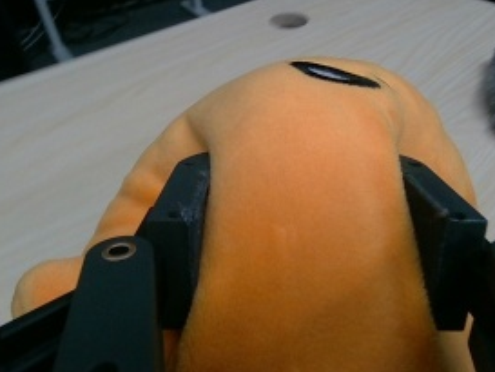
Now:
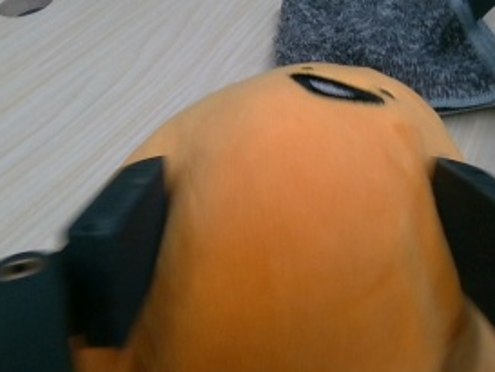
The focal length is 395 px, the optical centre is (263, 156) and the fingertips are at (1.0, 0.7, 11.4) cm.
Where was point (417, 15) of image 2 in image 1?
out of view
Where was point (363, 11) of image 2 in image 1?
out of view
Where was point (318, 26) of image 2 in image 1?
out of view
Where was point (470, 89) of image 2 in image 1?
out of view
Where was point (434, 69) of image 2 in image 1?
out of view
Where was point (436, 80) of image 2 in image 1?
out of view
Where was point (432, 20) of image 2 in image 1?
out of view
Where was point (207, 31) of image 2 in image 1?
[427, 66]
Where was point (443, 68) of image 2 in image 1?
out of view
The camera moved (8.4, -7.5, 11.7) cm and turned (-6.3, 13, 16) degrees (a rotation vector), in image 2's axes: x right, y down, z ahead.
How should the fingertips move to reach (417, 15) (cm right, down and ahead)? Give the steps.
Same point in image 1: out of view, so can't triangulate
Depth by eye ≈ 26.5 cm
Right of the camera ≈ 10.5 cm
Down from the camera ≈ -9.5 cm
From the fingertips = (right, down, depth) − fingertips = (10.5, -9.5, 26.5) − (1.0, 0.7, 11.4) = (9.5, -10.2, 15.1) cm
If I closed now, would that point be between the fingertips? no
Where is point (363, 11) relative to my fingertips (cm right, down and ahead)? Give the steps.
Same point in image 1: out of view, so can't triangulate
Depth by eye ≈ 28.6 cm
Right of the camera = (x − centre x) × depth ÷ focal length = (363 − 263) × 28.6 ÷ 395 = 7.2 cm
Down from the camera = (y − centre y) × depth ÷ focal length = (11 − 156) × 28.6 ÷ 395 = -10.5 cm
From the fingertips = (right, down, depth) − fingertips = (7.2, -10.5, 28.6) − (1.0, 0.7, 11.4) = (6.2, -11.2, 17.2) cm
If I closed now, would that point be between the fingertips? no
